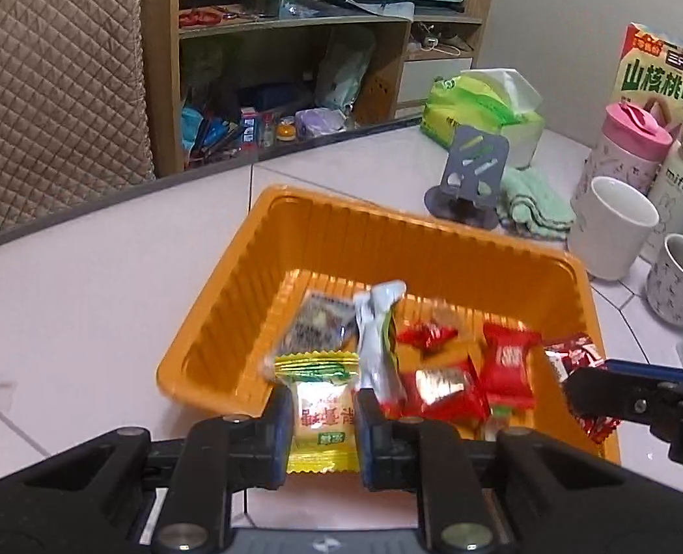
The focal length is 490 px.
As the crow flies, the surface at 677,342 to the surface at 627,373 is 13.8 inches.
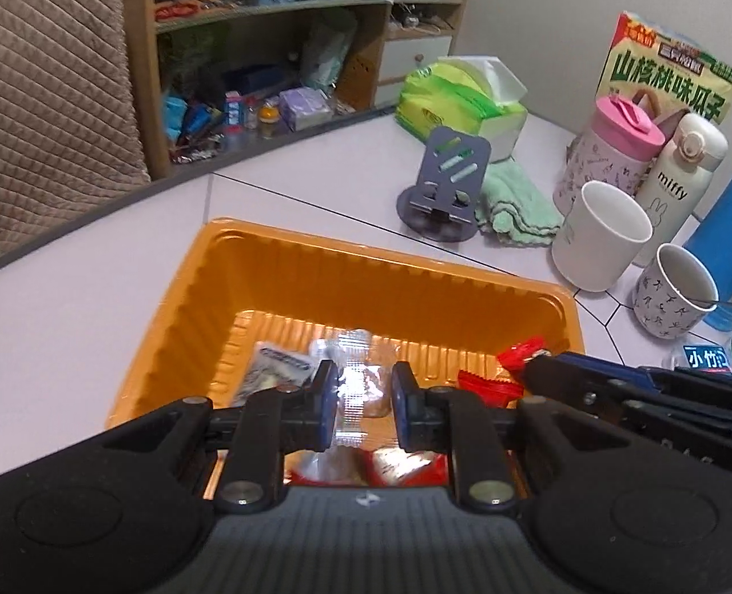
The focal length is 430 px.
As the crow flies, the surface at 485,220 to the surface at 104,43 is 32.8 inches.
